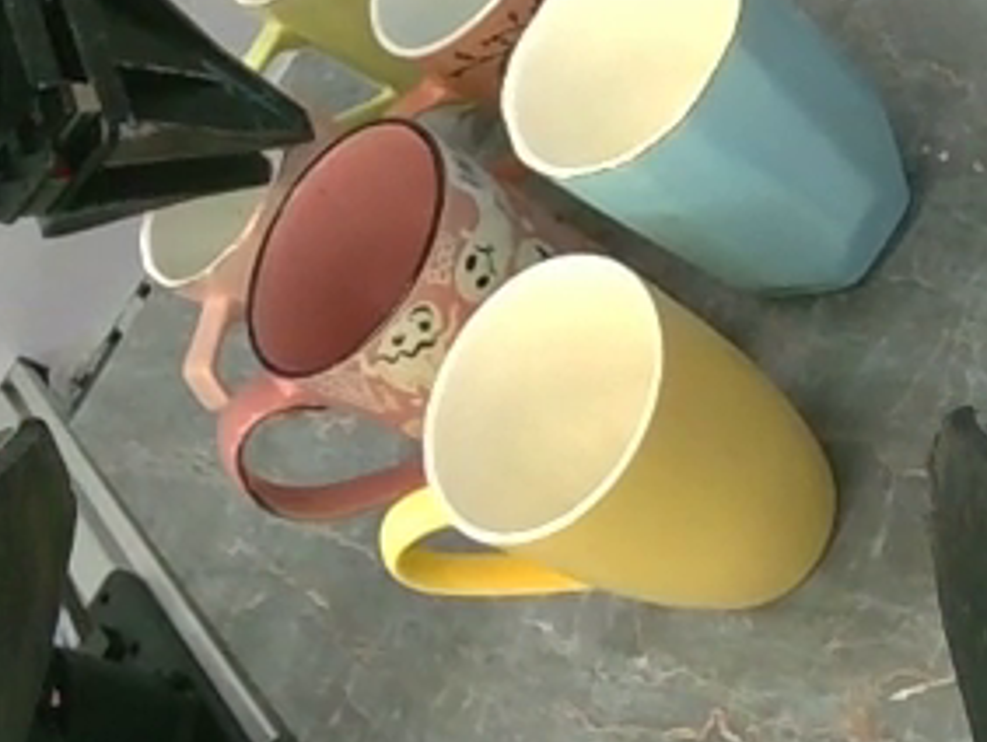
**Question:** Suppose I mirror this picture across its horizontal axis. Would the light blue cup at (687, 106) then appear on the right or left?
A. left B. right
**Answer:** B. right

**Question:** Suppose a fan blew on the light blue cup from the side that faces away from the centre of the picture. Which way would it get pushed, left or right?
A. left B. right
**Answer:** A. left

